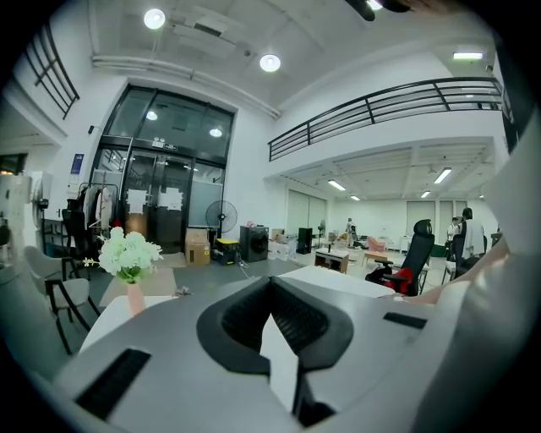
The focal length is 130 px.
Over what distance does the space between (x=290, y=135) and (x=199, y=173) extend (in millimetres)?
3031

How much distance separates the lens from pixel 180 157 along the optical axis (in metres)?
2.928

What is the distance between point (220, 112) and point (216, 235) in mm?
4090

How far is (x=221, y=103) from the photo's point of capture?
131.15 inches

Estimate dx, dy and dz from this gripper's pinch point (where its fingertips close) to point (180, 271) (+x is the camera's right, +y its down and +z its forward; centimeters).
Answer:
(-171.9, 104.6, 196.9)

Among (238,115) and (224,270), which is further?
(238,115)

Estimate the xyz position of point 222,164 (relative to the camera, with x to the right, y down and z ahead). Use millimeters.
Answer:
(-1433, -1534, 3701)

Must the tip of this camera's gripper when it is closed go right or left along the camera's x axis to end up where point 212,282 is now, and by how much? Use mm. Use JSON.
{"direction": "left", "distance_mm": 972}

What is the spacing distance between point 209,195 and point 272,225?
2416 mm

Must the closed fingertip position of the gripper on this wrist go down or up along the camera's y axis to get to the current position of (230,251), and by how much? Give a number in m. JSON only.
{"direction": "down", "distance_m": 0.769}

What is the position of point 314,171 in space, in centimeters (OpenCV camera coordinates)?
(144.1, -138.5, 391.1)

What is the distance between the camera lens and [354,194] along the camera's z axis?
5.771 m

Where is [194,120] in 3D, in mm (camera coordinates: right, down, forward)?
(-2276, -2873, 3103)

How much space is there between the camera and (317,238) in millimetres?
6836

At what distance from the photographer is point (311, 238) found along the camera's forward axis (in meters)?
5.383

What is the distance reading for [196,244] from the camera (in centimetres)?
250.1

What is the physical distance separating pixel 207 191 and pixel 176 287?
2649mm

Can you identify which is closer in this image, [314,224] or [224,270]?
[224,270]

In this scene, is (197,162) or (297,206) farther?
(297,206)

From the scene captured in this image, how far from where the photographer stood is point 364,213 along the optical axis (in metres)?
6.233

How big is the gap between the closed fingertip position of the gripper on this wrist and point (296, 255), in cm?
491.6

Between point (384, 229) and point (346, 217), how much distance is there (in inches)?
87.64

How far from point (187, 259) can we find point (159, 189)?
1904 millimetres

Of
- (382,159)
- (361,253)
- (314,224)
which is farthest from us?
(314,224)

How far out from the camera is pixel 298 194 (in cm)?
579.0

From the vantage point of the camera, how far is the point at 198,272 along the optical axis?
7.132 ft

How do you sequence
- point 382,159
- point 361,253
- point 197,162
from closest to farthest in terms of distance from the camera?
1. point 382,159
2. point 197,162
3. point 361,253
